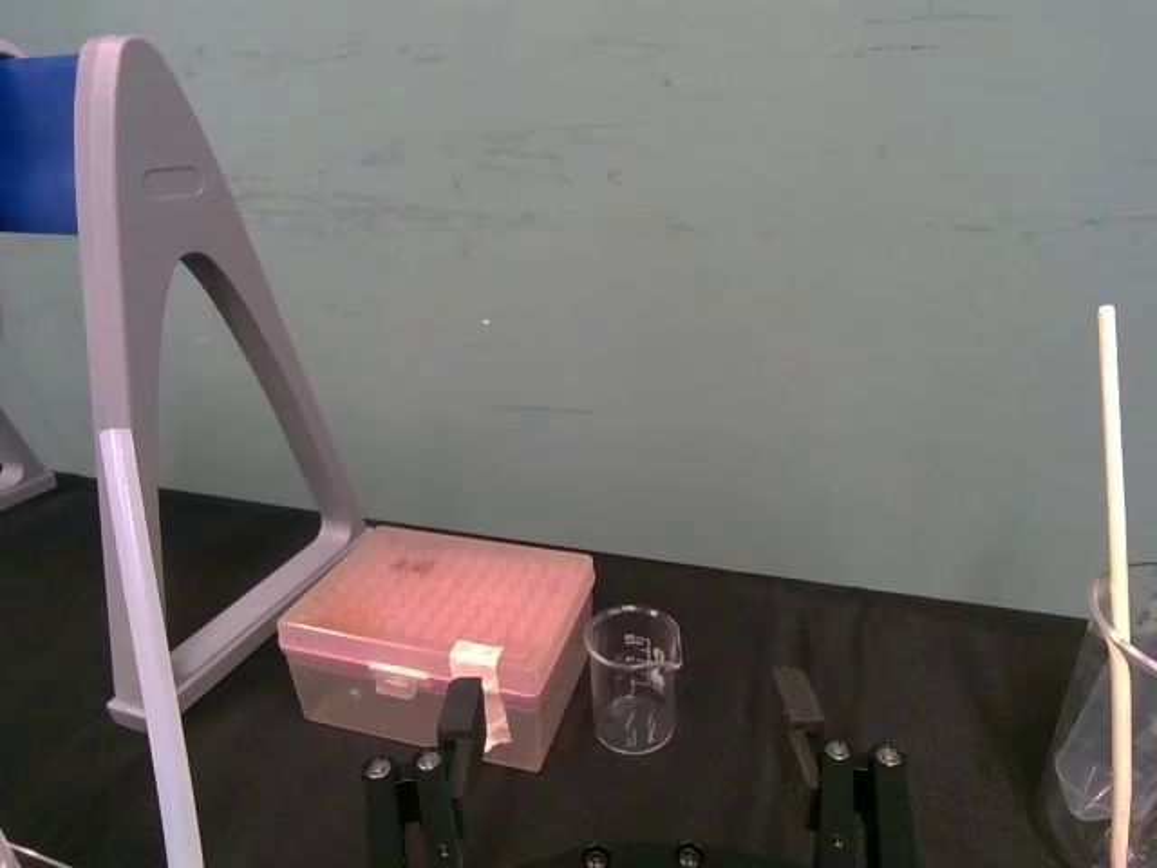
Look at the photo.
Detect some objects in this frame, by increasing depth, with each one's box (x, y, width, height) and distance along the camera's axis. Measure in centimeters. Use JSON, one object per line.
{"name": "white plastic strip", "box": [99, 429, 103, 439], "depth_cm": 17.6}
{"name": "wooden stick", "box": [1097, 306, 36, 562], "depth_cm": 24.0}
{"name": "small glass beaker", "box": [1041, 564, 116, 304], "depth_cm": 24.3}
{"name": "white plastic strip", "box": [450, 640, 62, 112], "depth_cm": 26.9}
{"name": "gray plastic stand", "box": [74, 36, 291, 693], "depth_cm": 27.7}
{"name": "pink pipette tip box", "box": [278, 528, 317, 242], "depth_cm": 28.2}
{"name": "small glass beaker", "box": [584, 606, 99, 148], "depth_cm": 31.1}
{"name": "gray plastic stand", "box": [0, 409, 54, 103], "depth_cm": 50.5}

